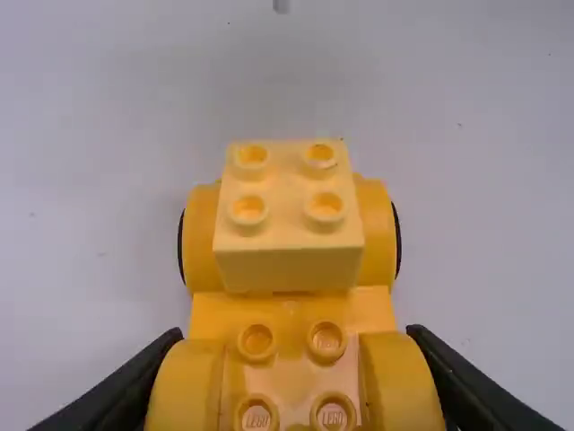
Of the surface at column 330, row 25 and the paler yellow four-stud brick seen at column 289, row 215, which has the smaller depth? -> The paler yellow four-stud brick seen at column 289, row 215
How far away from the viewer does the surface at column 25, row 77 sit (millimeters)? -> About 185 millimeters
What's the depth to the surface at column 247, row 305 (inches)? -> About 3.4 inches
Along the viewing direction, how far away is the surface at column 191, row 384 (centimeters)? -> About 6.8 centimeters
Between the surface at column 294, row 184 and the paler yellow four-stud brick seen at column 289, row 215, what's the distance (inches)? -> About 0.4 inches
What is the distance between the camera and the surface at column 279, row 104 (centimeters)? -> About 17.1 centimeters
